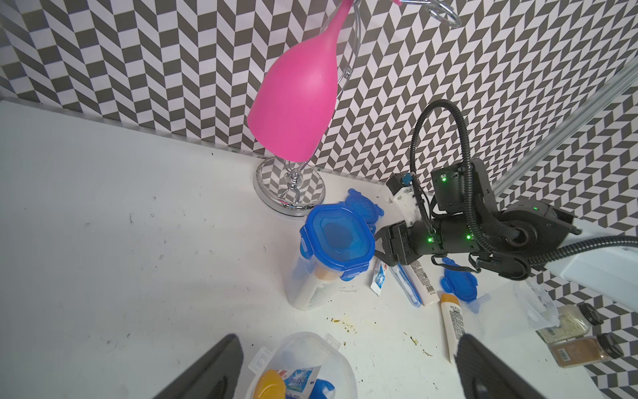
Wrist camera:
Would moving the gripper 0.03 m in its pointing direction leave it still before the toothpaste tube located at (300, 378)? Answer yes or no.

Yes.

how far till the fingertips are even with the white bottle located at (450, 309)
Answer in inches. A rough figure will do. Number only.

10

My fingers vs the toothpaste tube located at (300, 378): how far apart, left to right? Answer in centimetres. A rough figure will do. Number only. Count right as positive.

-4

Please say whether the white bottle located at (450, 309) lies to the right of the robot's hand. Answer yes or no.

Yes.

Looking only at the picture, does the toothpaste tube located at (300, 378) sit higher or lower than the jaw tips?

Lower.

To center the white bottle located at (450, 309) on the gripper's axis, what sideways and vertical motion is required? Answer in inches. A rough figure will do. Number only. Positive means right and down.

(8, 10)

